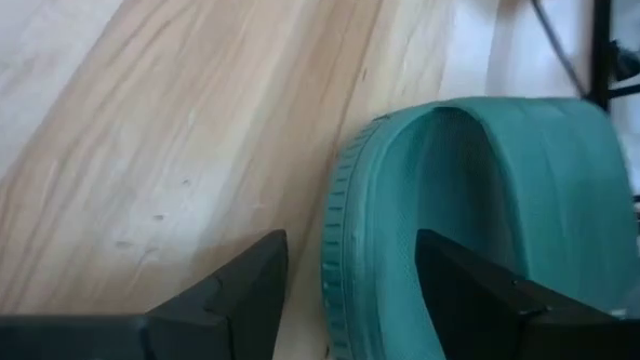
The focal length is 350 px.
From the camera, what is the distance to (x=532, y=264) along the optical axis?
0.377ft

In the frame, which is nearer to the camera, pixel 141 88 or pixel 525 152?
pixel 141 88

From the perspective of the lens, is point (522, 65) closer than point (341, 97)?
No

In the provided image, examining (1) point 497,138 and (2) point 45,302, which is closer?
(2) point 45,302

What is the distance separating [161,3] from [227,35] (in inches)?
0.74

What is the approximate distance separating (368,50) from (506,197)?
0.254 feet

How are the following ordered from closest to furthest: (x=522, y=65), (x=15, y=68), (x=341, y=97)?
(x=15, y=68) < (x=341, y=97) < (x=522, y=65)

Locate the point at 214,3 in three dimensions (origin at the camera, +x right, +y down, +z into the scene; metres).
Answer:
(-0.030, -0.050, 0.100)

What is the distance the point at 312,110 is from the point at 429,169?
49mm

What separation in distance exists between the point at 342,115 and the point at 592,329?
0.100m

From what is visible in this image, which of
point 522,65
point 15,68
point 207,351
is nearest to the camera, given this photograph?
point 207,351

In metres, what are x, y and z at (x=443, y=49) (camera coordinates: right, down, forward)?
(0.065, -0.069, 0.184)

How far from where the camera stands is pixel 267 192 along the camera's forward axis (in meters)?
0.108

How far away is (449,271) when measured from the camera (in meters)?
0.084

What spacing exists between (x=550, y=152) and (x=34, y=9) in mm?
157

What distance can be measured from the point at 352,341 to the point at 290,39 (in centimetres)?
9.7

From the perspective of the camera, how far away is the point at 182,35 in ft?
0.306

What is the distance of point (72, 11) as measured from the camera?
0.077m

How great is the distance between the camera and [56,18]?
0.246ft

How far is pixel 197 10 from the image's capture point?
0.316 ft

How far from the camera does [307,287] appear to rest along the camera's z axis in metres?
0.116

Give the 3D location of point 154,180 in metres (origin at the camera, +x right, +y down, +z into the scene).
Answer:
(-0.041, 0.000, 0.086)

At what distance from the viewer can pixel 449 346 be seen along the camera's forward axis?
0.085m
